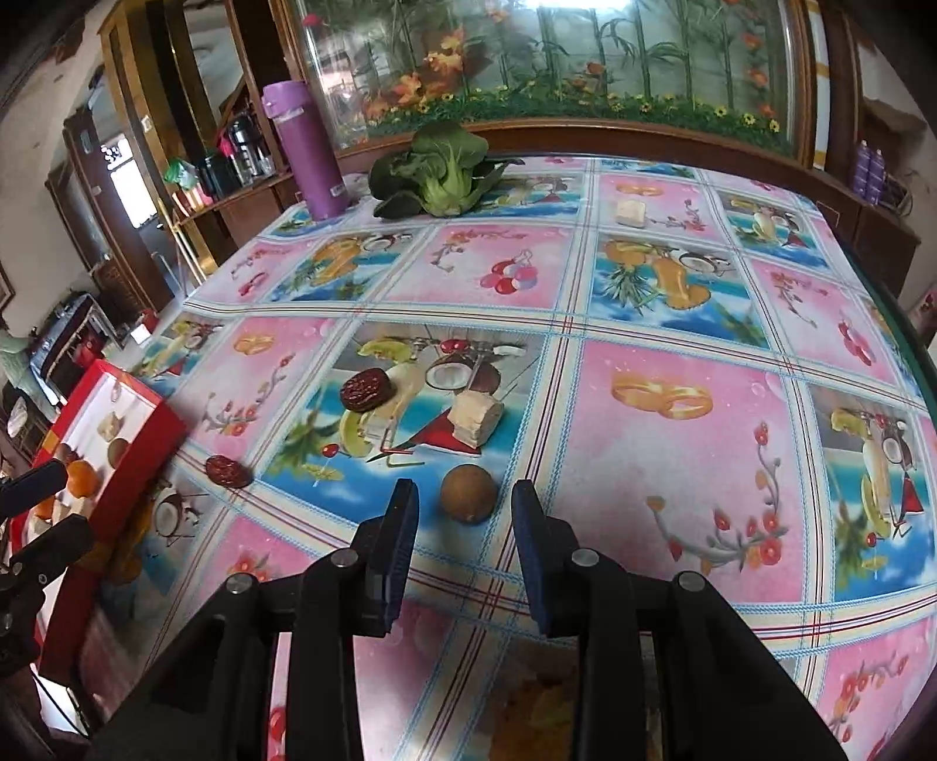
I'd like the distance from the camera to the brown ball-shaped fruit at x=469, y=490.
About 12.9 centimetres from the camera.

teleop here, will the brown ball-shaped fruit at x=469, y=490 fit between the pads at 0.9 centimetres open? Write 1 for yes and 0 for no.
0

